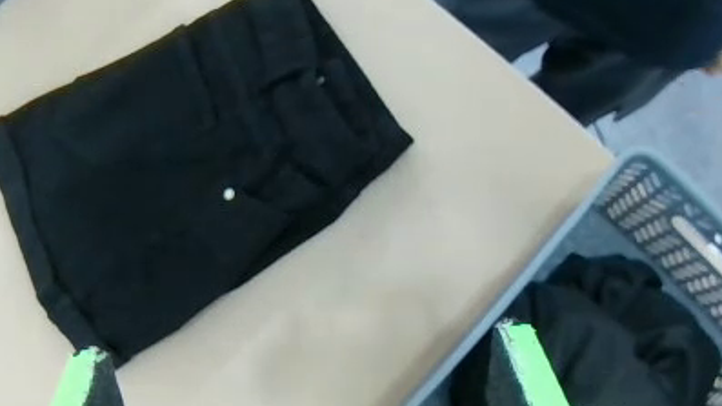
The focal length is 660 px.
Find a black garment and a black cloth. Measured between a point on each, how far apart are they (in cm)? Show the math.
Black garment: pixel (628, 352), depth ≈ 40.1 cm
Black cloth: pixel (162, 177), depth ≈ 52.6 cm
Gap across the image ≈ 35.4 cm
Depth gap = 52.6 - 40.1 = 12.5 cm
Distance = sqrt(gap across the image^2 + depth gap^2) = sqrt(35.4^2 + 12.5^2) = 37.5 cm
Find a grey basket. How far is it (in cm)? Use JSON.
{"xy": [648, 215], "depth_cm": 48.7}
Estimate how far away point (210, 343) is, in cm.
52.6
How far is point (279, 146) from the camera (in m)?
0.52
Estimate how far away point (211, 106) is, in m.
0.54
